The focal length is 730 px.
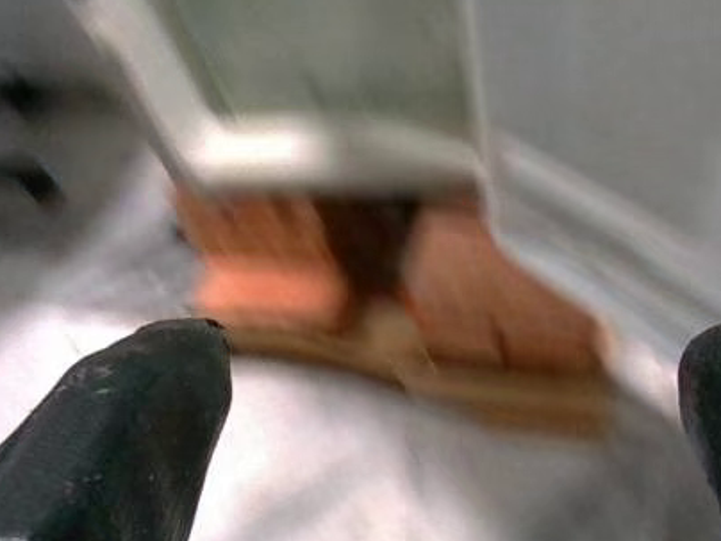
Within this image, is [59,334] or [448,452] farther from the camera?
[59,334]

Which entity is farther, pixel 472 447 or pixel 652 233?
pixel 472 447

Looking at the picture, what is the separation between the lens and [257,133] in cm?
87.0

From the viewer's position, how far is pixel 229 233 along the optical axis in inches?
36.92

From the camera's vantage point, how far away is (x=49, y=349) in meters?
1.055

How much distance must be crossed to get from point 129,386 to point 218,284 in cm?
90.5

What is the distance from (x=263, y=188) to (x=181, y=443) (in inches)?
30.84

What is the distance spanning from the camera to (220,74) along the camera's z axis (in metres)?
0.844

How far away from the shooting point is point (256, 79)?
0.841 meters

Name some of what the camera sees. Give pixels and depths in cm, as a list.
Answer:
- bricks [441, 293]: 74.9 cm

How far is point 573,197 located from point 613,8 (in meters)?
0.131

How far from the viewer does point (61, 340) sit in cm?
106.1

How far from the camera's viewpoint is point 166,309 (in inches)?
41.33

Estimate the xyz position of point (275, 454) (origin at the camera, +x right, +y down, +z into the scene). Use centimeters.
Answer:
(-10.2, 22.3, 86.8)

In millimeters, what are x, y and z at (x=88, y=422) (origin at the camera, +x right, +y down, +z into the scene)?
(-25, 14, 68)

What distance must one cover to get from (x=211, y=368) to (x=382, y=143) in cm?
73.5

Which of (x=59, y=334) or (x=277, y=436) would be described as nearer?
(x=277, y=436)

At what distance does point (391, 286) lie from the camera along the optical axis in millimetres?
962
